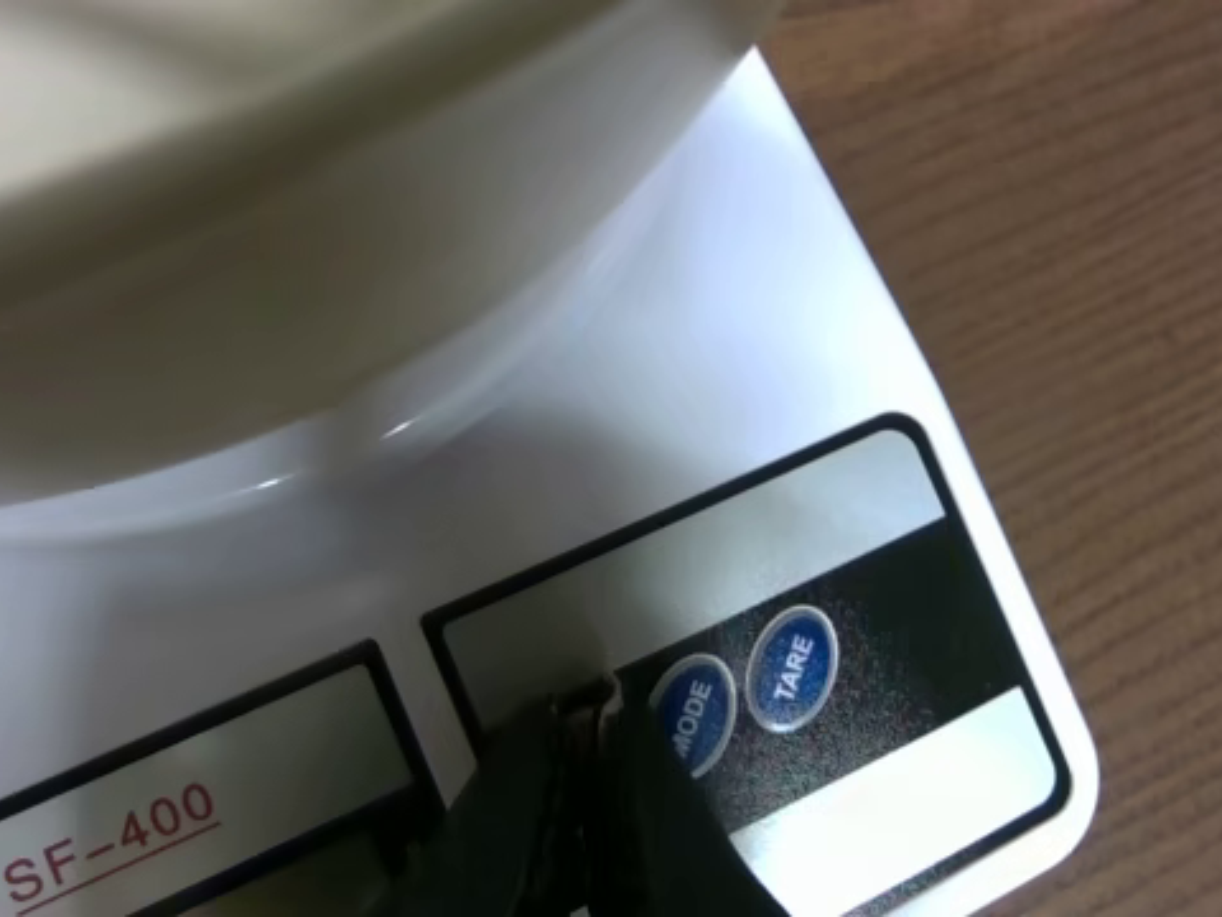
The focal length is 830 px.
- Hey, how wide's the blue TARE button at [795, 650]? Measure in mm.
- 11 mm
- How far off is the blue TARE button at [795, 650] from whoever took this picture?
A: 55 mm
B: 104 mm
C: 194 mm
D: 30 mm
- B
